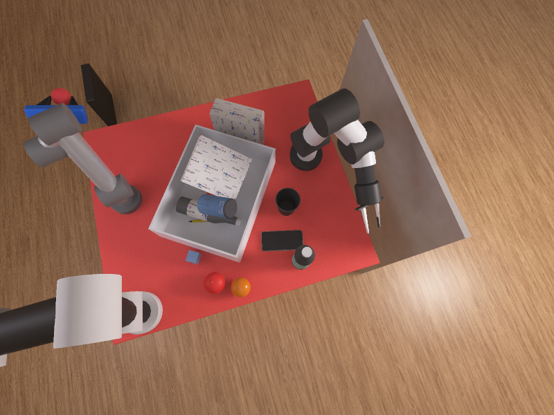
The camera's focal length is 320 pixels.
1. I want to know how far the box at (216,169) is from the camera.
107 cm
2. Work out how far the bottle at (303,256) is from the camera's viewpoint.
97 cm
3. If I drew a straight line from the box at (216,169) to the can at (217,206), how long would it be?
14 cm
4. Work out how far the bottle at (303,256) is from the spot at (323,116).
41 cm
